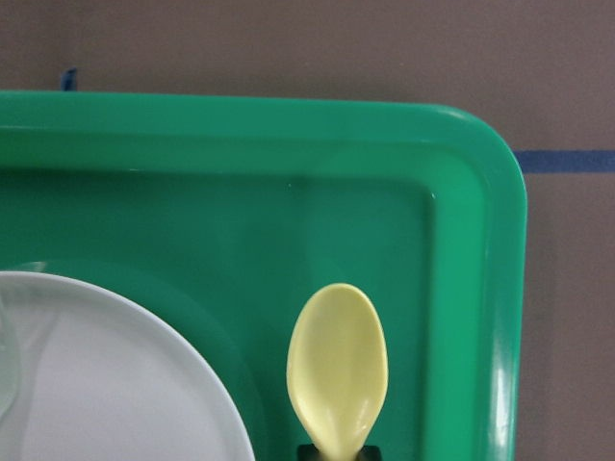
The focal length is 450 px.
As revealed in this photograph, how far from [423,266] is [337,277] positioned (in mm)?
37

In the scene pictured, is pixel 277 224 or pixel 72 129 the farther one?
pixel 277 224

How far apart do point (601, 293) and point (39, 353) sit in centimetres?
23.8

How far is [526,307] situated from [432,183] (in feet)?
0.227

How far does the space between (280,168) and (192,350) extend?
7.8cm

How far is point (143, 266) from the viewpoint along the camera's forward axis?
186 mm

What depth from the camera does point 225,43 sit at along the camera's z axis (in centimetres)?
18.6

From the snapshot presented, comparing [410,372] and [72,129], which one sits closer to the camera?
[72,129]

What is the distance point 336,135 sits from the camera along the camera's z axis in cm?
15.6

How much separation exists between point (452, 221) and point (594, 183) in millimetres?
68

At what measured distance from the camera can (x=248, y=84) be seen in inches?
7.34

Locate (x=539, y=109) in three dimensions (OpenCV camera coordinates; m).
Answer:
(0.099, -0.052, 0.191)

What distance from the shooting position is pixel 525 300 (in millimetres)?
193

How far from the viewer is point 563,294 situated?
0.194m

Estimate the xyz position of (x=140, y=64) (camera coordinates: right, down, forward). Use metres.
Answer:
(-0.069, -0.069, 0.185)

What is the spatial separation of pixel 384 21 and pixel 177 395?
176mm

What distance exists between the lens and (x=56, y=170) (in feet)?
0.599

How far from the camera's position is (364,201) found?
18.7cm

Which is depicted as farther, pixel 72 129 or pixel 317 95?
pixel 317 95

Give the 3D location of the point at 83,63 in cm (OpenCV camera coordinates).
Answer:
(-9.3, -6.9, 18.4)

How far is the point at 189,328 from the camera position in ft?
0.612
